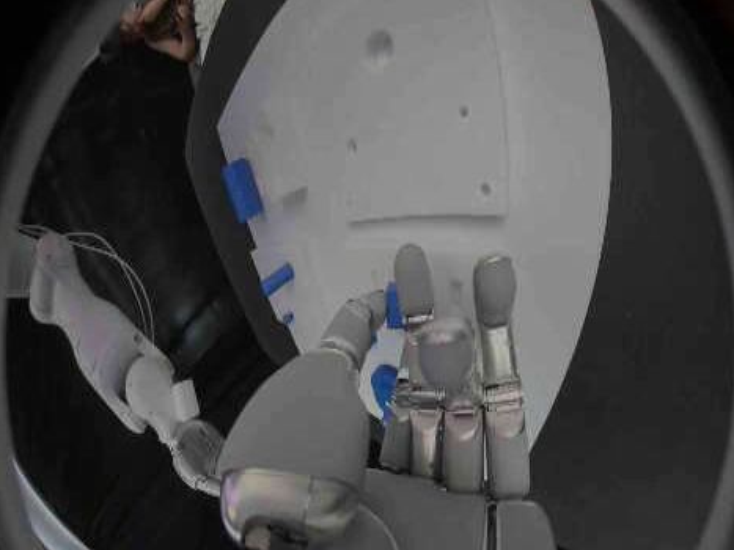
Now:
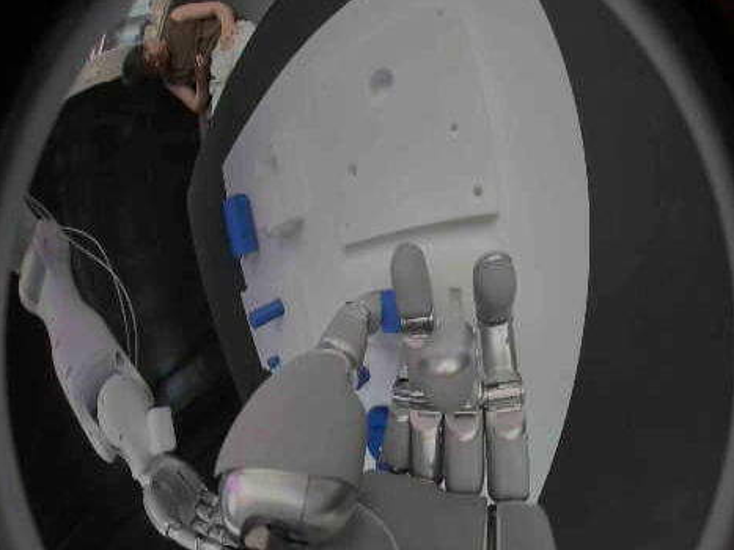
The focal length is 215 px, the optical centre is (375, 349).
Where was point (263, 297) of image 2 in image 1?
[271, 263]
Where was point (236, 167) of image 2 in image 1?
[233, 130]
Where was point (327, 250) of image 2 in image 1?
[333, 222]
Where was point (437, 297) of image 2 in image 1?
[440, 286]
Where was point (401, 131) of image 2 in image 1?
[405, 108]
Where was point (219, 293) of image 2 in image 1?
[229, 247]
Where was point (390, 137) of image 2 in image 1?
[393, 114]
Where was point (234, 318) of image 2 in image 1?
[247, 270]
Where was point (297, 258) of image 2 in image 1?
[304, 225]
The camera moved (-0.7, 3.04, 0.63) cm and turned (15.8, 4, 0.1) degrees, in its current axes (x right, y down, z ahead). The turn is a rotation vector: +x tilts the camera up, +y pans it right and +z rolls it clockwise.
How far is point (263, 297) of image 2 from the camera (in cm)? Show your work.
Match in image 1: (271, 263)
Lens distortion: too large to triangulate
Depth ≈ 24.4 cm
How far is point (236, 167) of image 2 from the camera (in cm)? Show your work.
Match in image 1: (233, 130)
Lens distortion: too large to triangulate
Depth ≈ 20.9 cm
